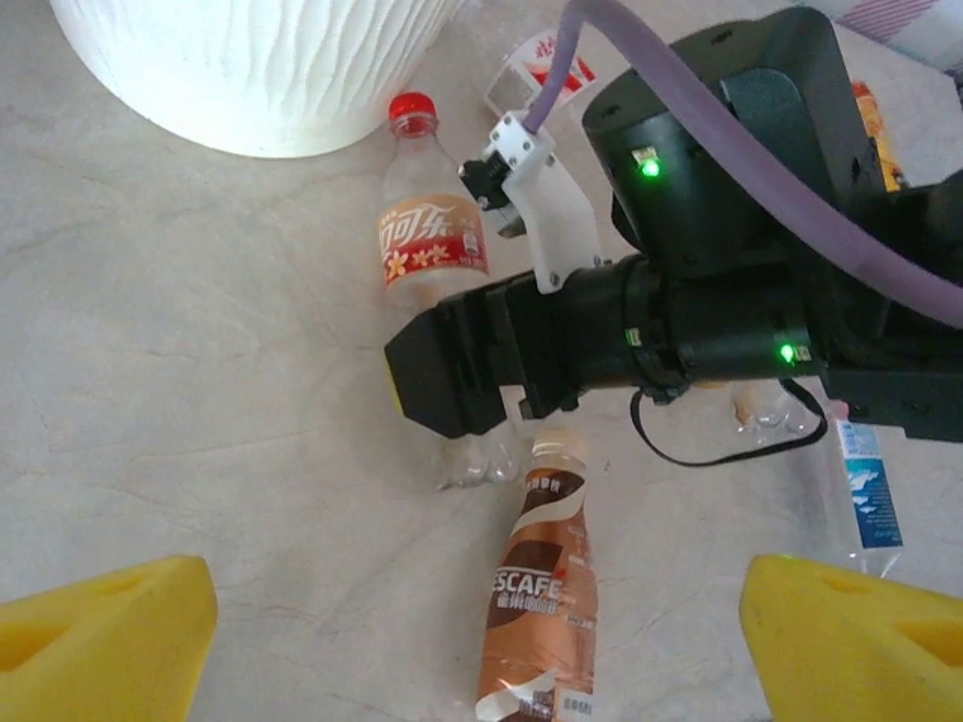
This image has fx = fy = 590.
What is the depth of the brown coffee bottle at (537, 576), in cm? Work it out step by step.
Real size ≈ 5.4 cm
Opposite edges: (496, 574), (595, 579)
Size in pixels = √((595 − 496)² + (579 − 574)²) = 99 px
Depth = focal length × real size / size in pixels = 590 × 5.4 / 99 = 32.2 cm
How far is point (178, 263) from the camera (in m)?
0.326
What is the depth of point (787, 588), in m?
0.081
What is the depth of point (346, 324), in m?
0.355
